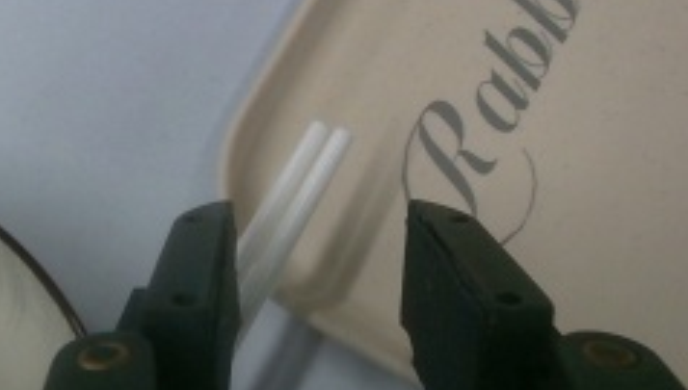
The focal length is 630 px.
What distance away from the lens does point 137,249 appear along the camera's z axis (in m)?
0.152

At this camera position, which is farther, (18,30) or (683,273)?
(18,30)

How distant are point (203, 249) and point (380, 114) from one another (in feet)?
0.260

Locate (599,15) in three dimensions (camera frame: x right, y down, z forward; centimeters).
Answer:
(5.8, -4.1, 15.4)

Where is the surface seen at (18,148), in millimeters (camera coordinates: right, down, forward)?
(-90, -13, 163)

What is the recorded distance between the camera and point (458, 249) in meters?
0.087

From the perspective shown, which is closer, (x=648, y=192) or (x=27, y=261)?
(x=27, y=261)

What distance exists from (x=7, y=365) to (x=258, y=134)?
0.082 meters

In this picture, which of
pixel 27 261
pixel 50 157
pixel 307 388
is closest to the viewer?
pixel 27 261

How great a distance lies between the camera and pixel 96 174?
0.158 metres

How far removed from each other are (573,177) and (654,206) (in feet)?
0.055

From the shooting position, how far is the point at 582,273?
0.454 ft

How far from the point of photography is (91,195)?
15.7cm

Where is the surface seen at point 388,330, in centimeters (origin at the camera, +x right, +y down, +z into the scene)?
(0.9, 2.9, 13.7)

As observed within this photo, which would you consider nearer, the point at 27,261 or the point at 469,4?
the point at 27,261

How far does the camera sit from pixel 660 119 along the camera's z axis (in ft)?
0.480

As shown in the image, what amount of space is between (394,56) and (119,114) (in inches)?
2.88

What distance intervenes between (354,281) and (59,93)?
97 mm

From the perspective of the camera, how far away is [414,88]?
0.153 meters

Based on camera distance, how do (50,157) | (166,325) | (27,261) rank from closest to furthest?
(166,325) → (27,261) → (50,157)

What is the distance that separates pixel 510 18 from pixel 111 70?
0.104m

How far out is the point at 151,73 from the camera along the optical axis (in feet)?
0.541

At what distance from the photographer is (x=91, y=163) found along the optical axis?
160 millimetres
